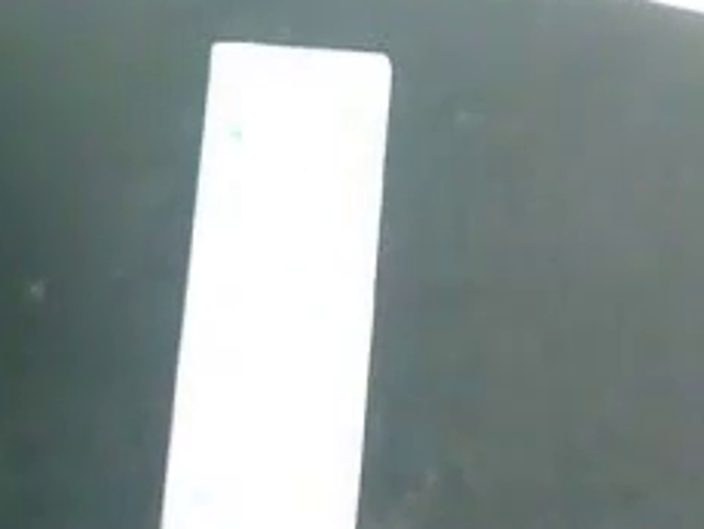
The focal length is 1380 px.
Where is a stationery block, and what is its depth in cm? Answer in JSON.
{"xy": [277, 368], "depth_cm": 13.6}
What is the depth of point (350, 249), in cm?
14.0
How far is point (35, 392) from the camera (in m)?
0.412
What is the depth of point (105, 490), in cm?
39.7
